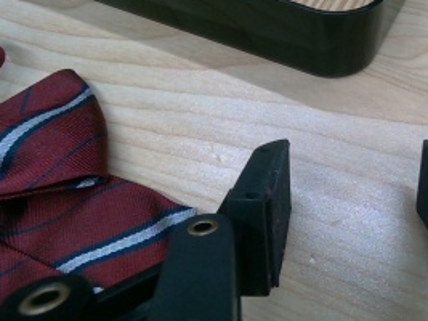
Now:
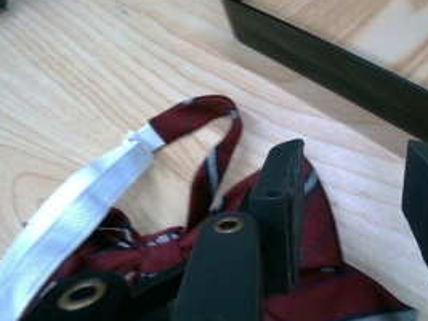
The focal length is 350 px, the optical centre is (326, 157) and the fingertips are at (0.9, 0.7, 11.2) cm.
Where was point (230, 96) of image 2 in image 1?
out of view
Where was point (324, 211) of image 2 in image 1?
[87, 124]
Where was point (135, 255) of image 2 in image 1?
out of view
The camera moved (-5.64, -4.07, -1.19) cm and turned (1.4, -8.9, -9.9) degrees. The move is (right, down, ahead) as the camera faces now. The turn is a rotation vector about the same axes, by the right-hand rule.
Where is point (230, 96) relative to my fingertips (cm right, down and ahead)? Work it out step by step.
Same point in image 1: out of view, so can't triangulate
Estimated depth ≈ 18.4 cm
Right of the camera = (x - centre x) · depth / focal length = (230 - 326) · 18.4 / 350 = -5.0 cm
Down from the camera = (y - centre y) · depth / focal length = (96 - 157) · 18.4 / 350 = -3.2 cm
Offset = (right, down, depth) - fingertips = (-5.0, -3.2, 18.4) - (0.9, 0.7, 11.2) = (-5.9, -3.9, 7.2) cm
Is that point where the fingertips would close? no
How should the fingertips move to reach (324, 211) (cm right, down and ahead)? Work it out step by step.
Same point in image 1: (87, 124)
Lens distortion: small
Without the rotation = (87, 124) rotated by (-1.4, 8.9, 9.9) degrees = (167, 102)
Shift in x = 167 - 324 = -157 px
Pixels from centre = 167 - 326 = -159 px
Depth = (focal length · move right - pixels from centre · move ahead) / shift = (350 · (-5.64) - (-159) · (-1.19)) / (-157) = (-1974 - 189.21) / (-157) = -2163.21 / (-157) = 13.8 cm
Right of the camera = (x - centre x) · depth / focal length = (324 - 326) · 13.8 / 350 = -0.1 cm
Down from the camera = (y - centre y) · depth / focal length = (211 - 157) · 13.8 / 350 = 2.1 cm
Offset = (right, down, depth) - fingertips = (-0.1, 2.1, 13.8) - (0.9, 0.7, 11.2) = (-1.0, 1.4, 2.6) cm
Is that point where the fingertips would close? no
